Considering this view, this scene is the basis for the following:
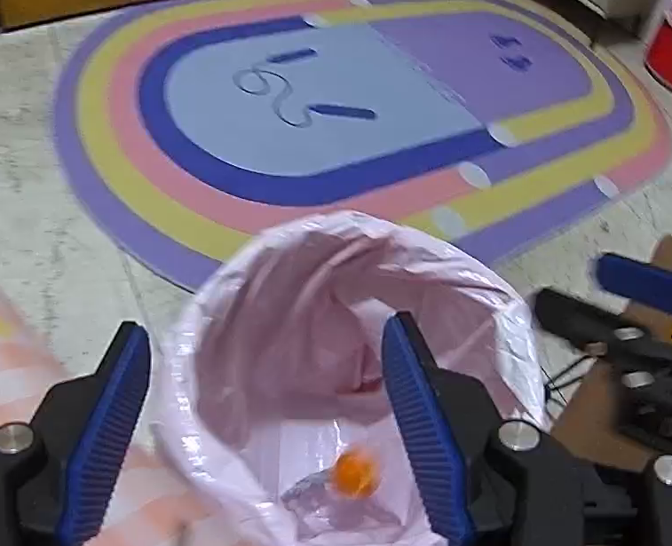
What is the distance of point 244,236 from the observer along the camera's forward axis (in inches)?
30.04

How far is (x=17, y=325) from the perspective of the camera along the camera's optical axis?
0.717 ft

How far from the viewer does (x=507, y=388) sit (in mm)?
394

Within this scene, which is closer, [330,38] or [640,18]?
[330,38]

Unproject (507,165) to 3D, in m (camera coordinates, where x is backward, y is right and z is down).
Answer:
(-0.976, 0.324, -0.192)

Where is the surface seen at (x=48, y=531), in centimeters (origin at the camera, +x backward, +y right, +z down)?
(-6.2, -3.8, 3.7)

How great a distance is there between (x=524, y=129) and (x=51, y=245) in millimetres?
908

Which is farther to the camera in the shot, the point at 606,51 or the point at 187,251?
the point at 606,51

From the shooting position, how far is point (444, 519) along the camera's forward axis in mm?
80

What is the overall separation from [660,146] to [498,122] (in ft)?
1.592

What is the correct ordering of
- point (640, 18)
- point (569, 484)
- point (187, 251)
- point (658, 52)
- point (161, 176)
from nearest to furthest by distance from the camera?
1. point (569, 484)
2. point (187, 251)
3. point (161, 176)
4. point (658, 52)
5. point (640, 18)

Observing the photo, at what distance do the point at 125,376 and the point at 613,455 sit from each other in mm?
348

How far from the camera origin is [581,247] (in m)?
0.886

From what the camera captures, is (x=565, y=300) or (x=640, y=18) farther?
(x=640, y=18)

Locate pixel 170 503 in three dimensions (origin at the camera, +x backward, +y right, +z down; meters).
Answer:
(-0.179, -0.056, 0.085)

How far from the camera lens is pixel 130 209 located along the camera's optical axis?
0.749 meters

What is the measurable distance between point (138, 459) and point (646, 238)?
101.6cm

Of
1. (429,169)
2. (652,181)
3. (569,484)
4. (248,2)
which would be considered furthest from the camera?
(248,2)

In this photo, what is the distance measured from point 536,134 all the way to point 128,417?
1.108 m

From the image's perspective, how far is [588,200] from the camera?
0.966m

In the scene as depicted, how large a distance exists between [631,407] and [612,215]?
94.1 centimetres

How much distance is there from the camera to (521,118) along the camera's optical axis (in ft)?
3.551

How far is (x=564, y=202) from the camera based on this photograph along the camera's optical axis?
94.3 centimetres
